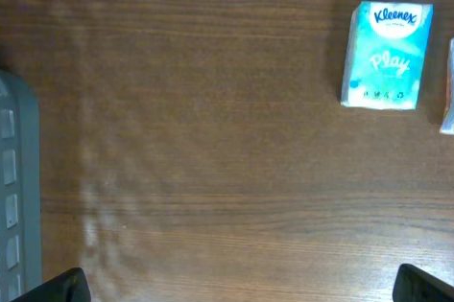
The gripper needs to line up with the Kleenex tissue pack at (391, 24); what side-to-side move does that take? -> 108 mm to the right
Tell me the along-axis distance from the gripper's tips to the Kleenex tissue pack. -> 180 mm
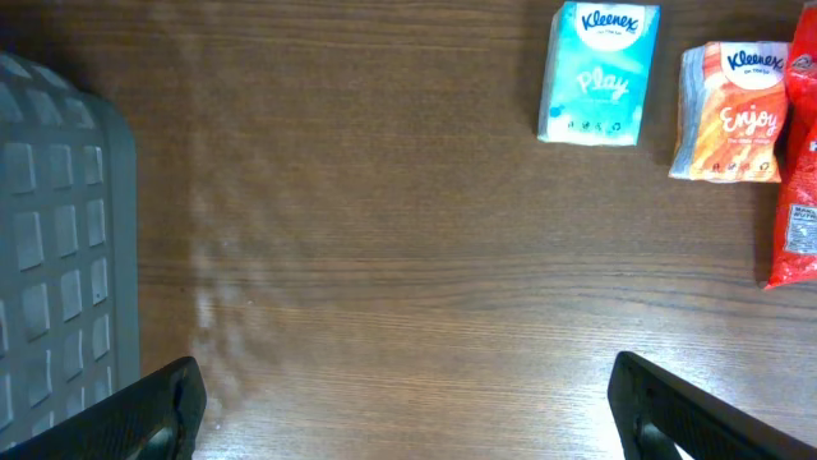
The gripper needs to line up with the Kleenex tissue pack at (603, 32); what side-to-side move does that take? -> 107 mm to the right
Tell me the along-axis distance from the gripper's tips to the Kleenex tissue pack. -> 180 mm
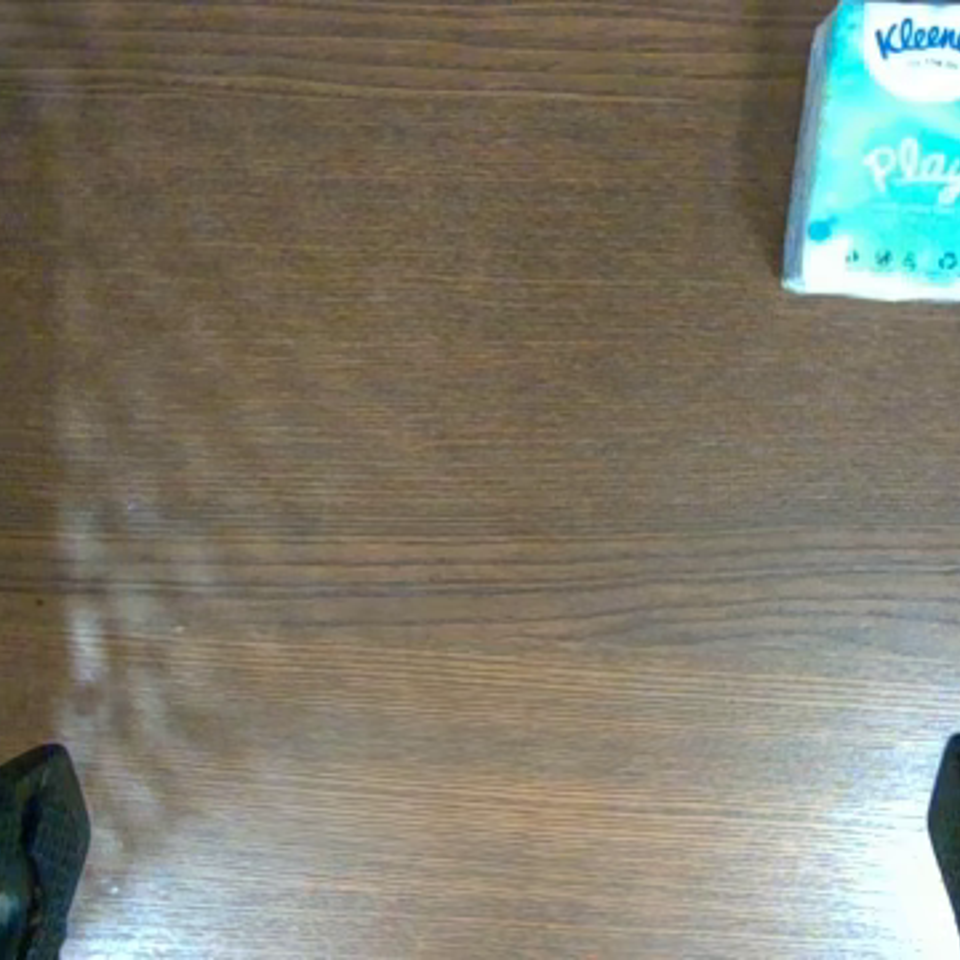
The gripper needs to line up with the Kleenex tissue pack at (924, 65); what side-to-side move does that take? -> 108 mm to the right
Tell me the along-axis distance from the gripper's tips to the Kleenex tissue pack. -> 180 mm
